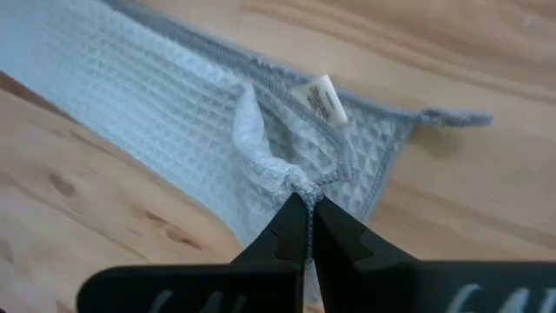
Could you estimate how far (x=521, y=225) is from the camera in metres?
0.123

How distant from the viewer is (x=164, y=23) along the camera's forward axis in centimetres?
16.1

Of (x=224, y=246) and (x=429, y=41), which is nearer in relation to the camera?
(x=429, y=41)

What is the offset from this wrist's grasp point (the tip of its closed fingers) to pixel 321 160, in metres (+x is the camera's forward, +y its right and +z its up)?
(0.035, 0.009, 0.017)

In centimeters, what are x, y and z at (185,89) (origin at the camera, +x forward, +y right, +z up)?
(16.7, -5.8, 4.0)

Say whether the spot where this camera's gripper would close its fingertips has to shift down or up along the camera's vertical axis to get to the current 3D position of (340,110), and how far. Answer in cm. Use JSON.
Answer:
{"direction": "up", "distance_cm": 4.1}

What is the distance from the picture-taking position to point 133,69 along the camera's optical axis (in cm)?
17.8

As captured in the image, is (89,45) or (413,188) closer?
(413,188)

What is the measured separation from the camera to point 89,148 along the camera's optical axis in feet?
0.709

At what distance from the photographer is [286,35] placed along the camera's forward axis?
0.453 feet

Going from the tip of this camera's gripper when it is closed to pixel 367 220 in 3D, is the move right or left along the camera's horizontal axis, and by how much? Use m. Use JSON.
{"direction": "right", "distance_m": 0.033}

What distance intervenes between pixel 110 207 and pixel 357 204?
196mm

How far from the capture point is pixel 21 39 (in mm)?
207

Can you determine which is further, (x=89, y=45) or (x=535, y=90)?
(x=89, y=45)

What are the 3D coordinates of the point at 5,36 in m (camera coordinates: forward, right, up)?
(0.209, -0.208, 0.091)

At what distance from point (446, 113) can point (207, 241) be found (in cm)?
16.4

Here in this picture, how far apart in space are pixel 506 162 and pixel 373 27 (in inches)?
3.19

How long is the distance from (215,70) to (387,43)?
3.52 inches

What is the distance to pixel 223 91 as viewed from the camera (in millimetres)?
157

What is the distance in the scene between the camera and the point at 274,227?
75 mm

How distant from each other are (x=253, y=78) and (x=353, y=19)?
57 millimetres

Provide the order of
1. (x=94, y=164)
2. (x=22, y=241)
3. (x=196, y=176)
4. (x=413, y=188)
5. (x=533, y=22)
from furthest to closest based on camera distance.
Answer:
1. (x=22, y=241)
2. (x=94, y=164)
3. (x=196, y=176)
4. (x=413, y=188)
5. (x=533, y=22)

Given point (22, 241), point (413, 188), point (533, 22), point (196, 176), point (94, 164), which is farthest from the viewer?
point (22, 241)

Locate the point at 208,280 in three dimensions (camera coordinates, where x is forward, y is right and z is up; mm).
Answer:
(35, -9, -15)

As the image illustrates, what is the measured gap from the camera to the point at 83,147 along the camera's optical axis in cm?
21.8

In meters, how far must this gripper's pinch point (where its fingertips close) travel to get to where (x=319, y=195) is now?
0.008

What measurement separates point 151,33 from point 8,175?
237 millimetres
